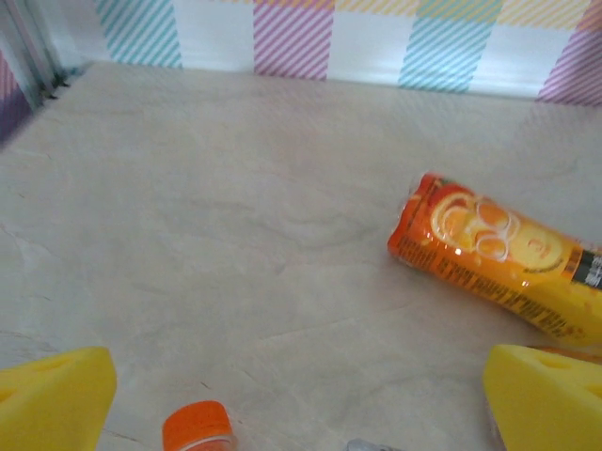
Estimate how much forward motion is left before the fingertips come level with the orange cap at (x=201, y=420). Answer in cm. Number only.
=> 4.0
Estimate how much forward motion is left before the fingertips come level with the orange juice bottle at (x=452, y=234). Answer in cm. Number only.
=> 12.5
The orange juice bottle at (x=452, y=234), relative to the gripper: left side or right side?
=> right
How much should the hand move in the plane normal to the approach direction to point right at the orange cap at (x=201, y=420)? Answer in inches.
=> left 1.7; down 3.0
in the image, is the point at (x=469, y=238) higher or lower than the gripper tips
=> higher
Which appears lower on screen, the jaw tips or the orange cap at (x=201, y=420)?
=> the orange cap at (x=201, y=420)
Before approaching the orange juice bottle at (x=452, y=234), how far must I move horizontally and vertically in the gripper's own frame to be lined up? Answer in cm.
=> right 9.2; down 2.7
